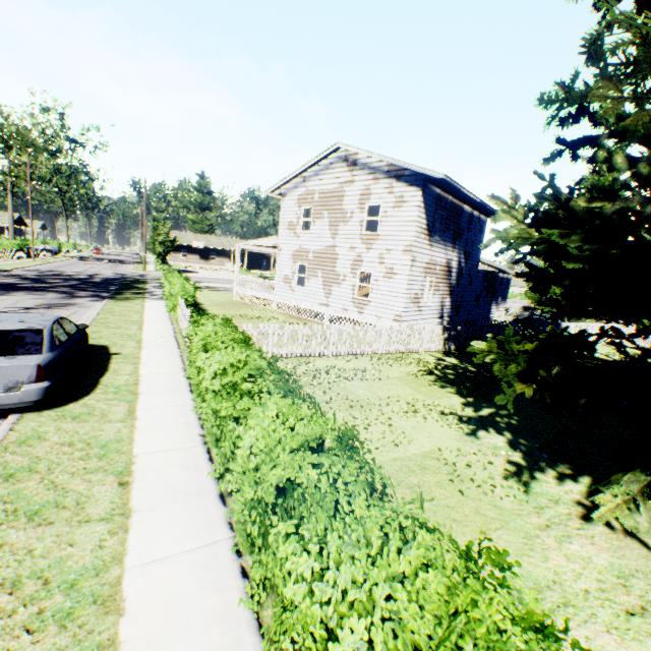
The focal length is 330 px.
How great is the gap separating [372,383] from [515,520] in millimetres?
5644

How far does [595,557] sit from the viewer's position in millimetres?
4480

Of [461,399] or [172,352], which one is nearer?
[461,399]

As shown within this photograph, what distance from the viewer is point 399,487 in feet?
18.0

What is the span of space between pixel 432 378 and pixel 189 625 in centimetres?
993

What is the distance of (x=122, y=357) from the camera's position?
9961 mm

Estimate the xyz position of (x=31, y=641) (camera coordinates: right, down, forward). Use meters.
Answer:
(-2.53, 2.71, 2.80)

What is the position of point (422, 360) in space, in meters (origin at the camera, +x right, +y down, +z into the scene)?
(4.12, 1.49, 13.80)

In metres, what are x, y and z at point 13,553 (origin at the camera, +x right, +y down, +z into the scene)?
(-3.39, 2.48, 3.54)

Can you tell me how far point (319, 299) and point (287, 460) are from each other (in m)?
17.5

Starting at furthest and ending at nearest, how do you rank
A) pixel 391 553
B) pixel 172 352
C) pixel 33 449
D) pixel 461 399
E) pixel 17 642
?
pixel 172 352, pixel 461 399, pixel 33 449, pixel 17 642, pixel 391 553

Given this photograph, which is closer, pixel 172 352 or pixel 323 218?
pixel 172 352

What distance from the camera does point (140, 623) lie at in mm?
3029

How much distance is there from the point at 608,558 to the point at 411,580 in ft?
14.7

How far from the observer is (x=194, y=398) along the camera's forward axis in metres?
7.77

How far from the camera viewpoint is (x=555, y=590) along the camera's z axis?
3.93 metres

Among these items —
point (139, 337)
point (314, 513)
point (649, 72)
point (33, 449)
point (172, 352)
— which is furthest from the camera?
point (139, 337)

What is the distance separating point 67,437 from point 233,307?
1706cm

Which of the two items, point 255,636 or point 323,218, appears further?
point 323,218

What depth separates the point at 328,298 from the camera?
19750mm

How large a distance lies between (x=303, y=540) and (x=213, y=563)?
1.97 m

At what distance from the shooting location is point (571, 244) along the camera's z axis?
514 cm

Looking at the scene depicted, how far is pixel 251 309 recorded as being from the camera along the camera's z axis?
2234cm
